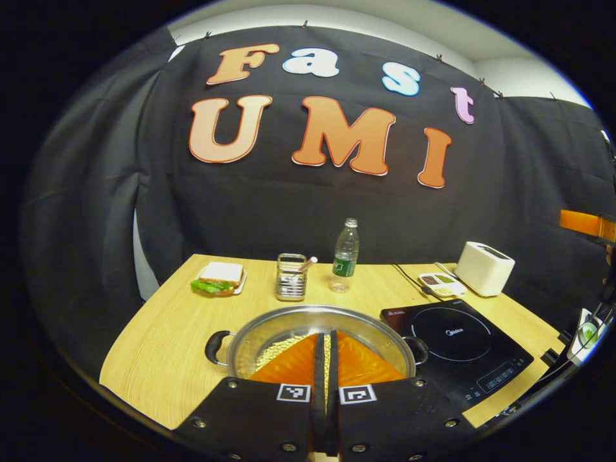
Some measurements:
1. Given 48 in, is the spot at pixel x=306, y=172 nearer the camera than that? (yes/no)
yes
2. I'd like the distance from the camera to the spot at pixel x=403, y=153.
26.9 in
3. Please report the distance between the lens and the spot at pixel x=242, y=156.
26.1 in
4. 50 in — is the spot at pixel x=468, y=255 closer than that to the camera? (yes/no)
yes
5. what depth is the spot at pixel x=309, y=290 at
21.9 in
6. How far is the spot at pixel x=355, y=181 from me, looking through this camera?
28.3 in
7. Is the spot at pixel x=473, y=292 in excess of 10 in from the lens? (yes/no)
yes
